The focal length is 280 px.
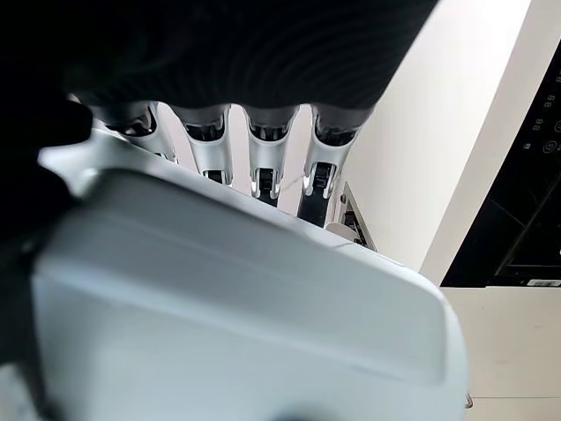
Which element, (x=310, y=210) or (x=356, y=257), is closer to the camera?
(x=356, y=257)

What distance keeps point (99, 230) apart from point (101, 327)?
0.068ft

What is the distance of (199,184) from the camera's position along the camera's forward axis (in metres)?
0.07

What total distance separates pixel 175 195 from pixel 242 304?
31mm

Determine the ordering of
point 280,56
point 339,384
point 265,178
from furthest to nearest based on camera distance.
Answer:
point 265,178 > point 339,384 > point 280,56

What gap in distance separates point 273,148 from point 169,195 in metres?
0.07

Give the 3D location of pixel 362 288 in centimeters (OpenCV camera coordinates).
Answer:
(2.4, 2.3, 8.1)

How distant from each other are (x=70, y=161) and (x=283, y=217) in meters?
0.05

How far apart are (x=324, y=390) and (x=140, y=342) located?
48 millimetres

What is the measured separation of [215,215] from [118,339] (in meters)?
0.03

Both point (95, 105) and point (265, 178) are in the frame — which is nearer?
point (95, 105)

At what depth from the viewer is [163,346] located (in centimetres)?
6.0

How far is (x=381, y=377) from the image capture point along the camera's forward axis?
3.07 inches

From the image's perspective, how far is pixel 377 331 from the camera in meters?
0.08

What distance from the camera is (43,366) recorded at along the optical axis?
0.180 feet

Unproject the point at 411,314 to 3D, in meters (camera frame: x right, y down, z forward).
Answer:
(0.040, 0.032, 0.086)

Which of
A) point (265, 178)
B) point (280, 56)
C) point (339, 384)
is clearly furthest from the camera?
point (265, 178)

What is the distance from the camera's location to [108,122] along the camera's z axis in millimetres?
83

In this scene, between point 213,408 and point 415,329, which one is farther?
point 415,329

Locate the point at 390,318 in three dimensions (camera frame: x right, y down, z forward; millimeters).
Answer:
(32, 32, 82)

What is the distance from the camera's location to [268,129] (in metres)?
0.10

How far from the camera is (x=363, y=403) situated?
76mm

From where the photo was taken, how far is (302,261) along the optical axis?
76 mm
